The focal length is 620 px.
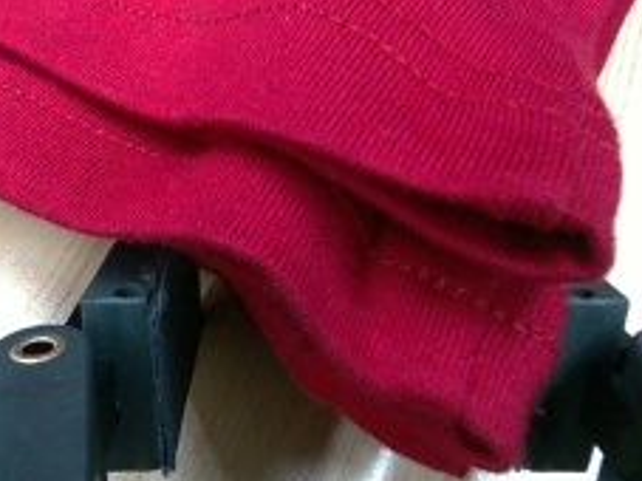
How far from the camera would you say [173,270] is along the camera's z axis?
0.273 feet

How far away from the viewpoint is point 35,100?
0.277 feet

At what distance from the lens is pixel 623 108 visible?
136mm

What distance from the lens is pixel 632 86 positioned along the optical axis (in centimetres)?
13.9

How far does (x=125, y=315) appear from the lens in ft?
0.236

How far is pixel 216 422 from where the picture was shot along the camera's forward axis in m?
0.102

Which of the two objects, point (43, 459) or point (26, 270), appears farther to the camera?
point (26, 270)

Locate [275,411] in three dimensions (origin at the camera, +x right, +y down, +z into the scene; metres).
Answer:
(-0.008, 0.029, 0.104)

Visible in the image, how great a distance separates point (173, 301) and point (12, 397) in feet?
0.085

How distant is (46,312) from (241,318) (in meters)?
0.037

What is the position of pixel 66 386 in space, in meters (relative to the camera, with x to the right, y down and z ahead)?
(-0.027, 0.015, 0.063)

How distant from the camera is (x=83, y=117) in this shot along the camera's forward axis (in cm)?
8.3

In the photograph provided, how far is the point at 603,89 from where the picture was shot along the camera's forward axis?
0.138 metres

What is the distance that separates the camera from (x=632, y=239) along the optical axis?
123 millimetres

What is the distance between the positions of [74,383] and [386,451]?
0.057 metres

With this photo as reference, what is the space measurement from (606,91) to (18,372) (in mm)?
129

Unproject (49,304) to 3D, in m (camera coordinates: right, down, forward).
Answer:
(-0.050, 0.012, 0.109)

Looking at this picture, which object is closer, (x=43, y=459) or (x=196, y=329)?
(x=43, y=459)

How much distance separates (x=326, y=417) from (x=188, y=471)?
0.080 ft
